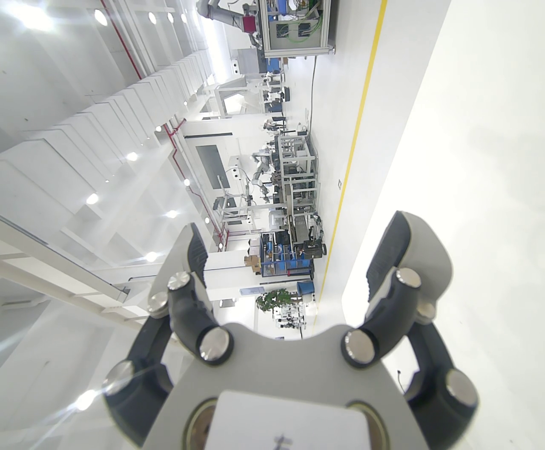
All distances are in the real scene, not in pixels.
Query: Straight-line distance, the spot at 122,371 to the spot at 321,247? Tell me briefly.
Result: It comes to 4.33 meters.
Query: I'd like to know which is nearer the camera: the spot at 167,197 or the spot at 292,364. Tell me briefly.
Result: The spot at 292,364 is the nearer one.
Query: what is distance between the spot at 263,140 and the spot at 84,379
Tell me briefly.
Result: approx 6.96 meters
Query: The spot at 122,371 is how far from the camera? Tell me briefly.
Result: 0.06 meters or so.
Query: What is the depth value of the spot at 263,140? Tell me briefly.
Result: 6.03 meters from the camera.
